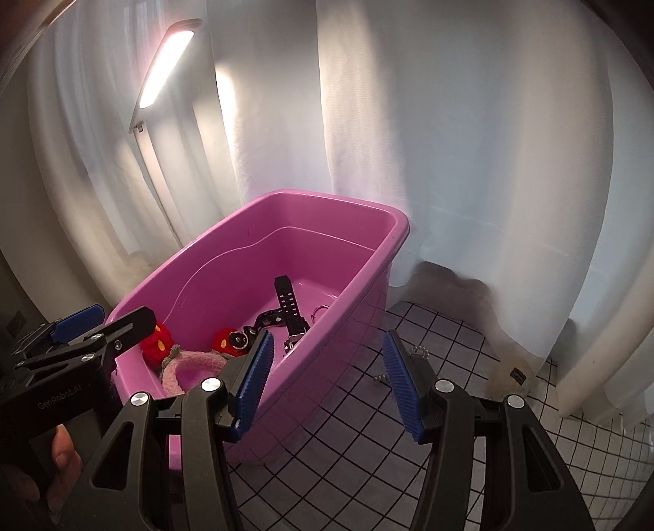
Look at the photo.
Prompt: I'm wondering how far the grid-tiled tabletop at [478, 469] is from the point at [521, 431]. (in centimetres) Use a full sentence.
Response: distance from the point at [521, 431] to the grid-tiled tabletop at [478, 469] is roughly 28.0 cm

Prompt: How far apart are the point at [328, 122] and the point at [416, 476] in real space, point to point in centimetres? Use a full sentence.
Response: Measured point to point, the point at [328, 122] and the point at [416, 476] are 45.2 cm apart.

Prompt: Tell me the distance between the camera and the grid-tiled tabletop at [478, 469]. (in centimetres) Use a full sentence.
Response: Along the camera's viewing axis, the grid-tiled tabletop at [478, 469] is 19.0 cm out.

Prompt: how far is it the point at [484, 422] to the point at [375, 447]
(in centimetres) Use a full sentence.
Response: The actual distance between the point at [484, 422] and the point at [375, 447] is close to 26.1 cm.

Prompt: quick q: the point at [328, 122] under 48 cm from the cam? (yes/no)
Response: Yes.

